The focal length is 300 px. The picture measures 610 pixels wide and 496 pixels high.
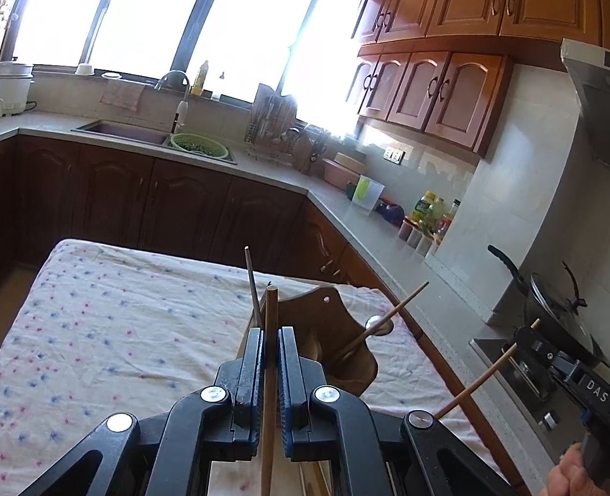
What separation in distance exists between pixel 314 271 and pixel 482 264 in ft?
2.136

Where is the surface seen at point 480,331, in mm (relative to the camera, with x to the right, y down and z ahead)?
(512, 229, 751)

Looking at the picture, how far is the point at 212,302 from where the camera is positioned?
1.681ft

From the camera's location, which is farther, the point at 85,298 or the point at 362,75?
the point at 362,75

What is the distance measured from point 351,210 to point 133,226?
1006 millimetres

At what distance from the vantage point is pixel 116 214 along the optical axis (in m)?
1.178

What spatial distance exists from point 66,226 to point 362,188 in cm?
139.6

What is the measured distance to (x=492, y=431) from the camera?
17.10 inches

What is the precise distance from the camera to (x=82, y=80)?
122.6 centimetres

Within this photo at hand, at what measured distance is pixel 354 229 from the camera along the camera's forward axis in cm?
109.9

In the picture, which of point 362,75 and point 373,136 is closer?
point 362,75

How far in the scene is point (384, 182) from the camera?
1.808 m

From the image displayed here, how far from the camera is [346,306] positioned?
2.251ft

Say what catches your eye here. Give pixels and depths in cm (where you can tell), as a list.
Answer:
- sink (124,132)
- brown wooden utensil holder (331,320): 34.7 cm
- green colander (199,144): 139.1 cm
- wooden chopstick (268,428)
- cloth-covered table (93,328): 34.0 cm
- stove (518,377)

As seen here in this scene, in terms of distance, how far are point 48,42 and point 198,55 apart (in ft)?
3.557

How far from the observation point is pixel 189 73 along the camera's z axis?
61.27 inches

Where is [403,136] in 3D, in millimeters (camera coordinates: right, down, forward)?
(603, -660, 1675)

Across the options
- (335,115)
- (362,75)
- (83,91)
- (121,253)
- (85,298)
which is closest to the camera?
(85,298)
